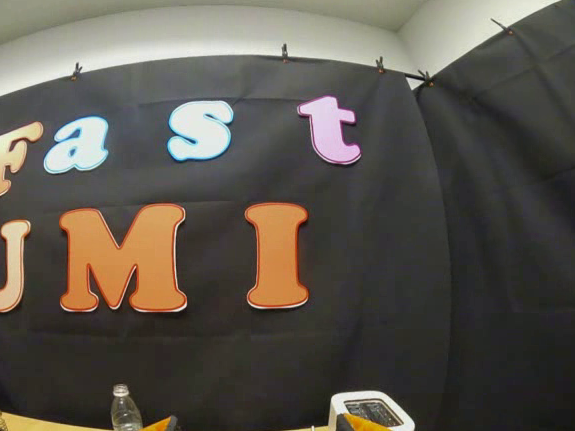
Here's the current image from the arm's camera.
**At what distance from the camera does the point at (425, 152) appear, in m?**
1.039 meters

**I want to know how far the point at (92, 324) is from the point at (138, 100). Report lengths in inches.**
31.6 inches

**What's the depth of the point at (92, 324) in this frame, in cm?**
69.0 centimeters

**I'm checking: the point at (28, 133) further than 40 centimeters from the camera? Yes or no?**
yes

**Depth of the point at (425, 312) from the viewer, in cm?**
87.0 centimeters

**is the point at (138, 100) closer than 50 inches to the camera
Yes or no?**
yes

